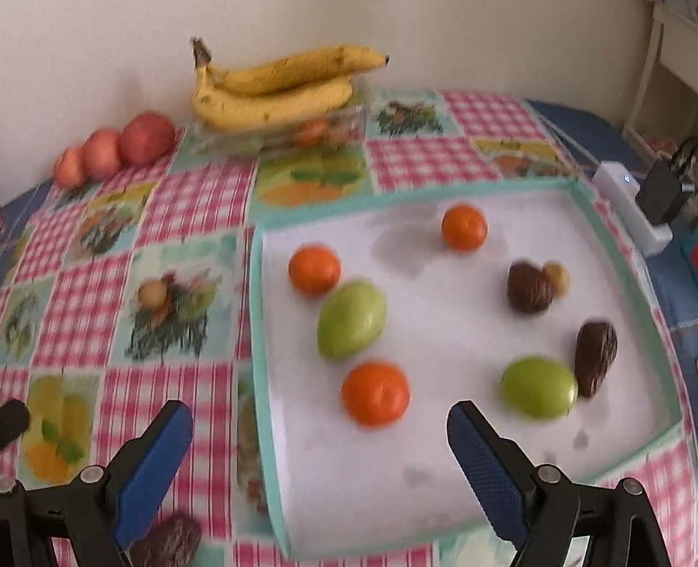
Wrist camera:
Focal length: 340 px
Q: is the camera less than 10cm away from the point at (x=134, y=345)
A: Nope.
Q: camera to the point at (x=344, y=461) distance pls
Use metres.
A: Around 0.180m.
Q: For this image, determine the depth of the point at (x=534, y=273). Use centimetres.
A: Around 20.7cm.
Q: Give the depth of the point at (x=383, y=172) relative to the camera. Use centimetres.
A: Around 31.0cm.
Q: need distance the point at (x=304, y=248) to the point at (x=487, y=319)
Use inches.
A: Around 5.3in.
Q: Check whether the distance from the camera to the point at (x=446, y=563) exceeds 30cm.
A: Nope.
